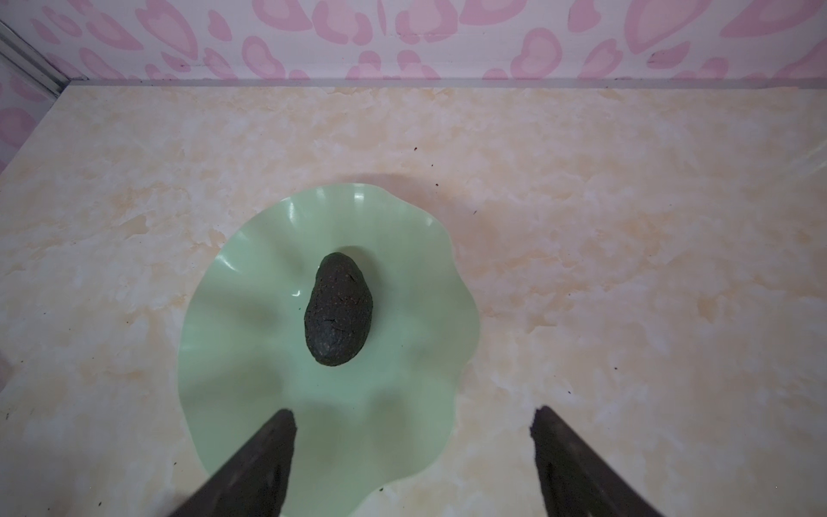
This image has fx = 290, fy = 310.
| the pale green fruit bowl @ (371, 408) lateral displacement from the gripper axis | 3.0 centimetres to the left |
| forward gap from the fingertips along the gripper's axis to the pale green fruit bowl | 10.0 centimetres |
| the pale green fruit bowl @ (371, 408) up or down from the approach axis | down |
